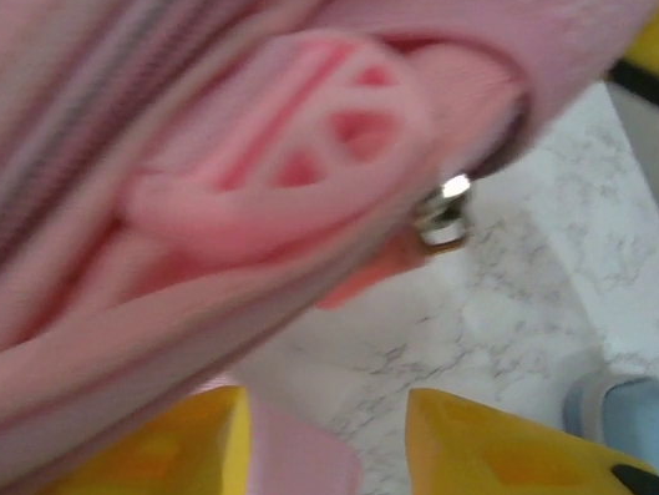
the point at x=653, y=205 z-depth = 40.1cm
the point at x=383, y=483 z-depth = 20.1cm
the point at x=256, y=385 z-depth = 18.8cm
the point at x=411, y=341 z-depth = 23.3cm
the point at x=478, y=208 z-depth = 28.9cm
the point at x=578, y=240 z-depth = 33.1cm
